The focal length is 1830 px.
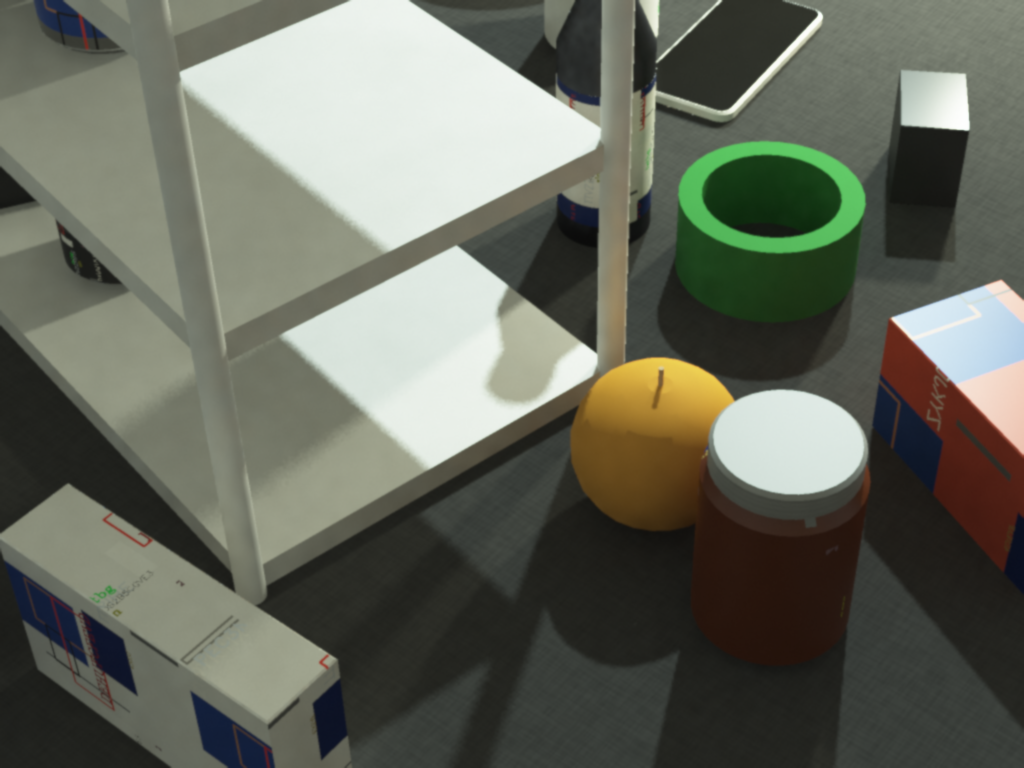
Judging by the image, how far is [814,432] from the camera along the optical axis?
771 millimetres

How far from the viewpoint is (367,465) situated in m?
0.896

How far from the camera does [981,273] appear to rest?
3.344 ft

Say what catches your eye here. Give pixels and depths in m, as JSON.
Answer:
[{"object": "phone", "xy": [731, 55], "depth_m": 1.173}, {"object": "block", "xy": [928, 138], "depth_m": 1.034}]

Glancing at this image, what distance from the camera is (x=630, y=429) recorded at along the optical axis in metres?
0.833

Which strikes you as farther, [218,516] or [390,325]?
[390,325]

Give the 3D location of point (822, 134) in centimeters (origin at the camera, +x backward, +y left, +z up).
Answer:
(-112.1, -19.0, 15.3)

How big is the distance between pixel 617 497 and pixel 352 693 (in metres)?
0.150

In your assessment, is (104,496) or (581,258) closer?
(104,496)

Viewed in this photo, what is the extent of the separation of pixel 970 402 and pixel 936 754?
6.39 inches

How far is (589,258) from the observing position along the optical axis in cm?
103.6

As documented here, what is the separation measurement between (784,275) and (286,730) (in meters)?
0.401

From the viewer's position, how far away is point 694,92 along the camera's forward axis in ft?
3.750

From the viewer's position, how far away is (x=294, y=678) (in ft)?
2.316

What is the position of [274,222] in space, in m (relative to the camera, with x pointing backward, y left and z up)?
(-0.809, 0.105, 0.071)

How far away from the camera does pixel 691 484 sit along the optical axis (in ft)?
2.738

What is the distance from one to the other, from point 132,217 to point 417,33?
19.2 centimetres

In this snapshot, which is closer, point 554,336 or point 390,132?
point 390,132
